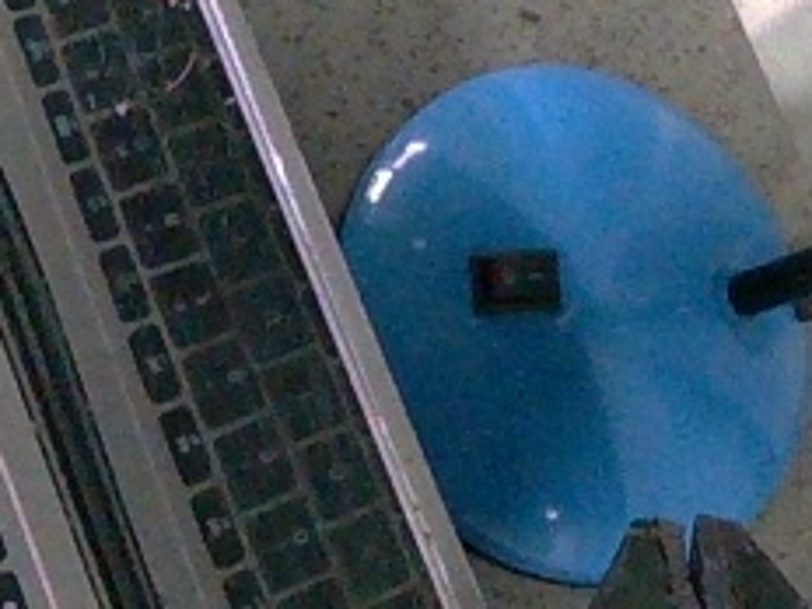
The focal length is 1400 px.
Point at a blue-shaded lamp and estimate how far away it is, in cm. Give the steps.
Pixel: (551, 232)
Edges: (495, 75), (675, 519)
Size in the image = sqrt((675 - 495)^2 + (519 - 75)^2) = 479 px
Physical size ≈ 12.5 cm
Depth = focal length * physical size / size in the image = 1400 * 12.5 / 479 = 36.5 cm
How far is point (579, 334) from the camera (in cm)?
34.6
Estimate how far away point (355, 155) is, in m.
0.359
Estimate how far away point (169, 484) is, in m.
0.298
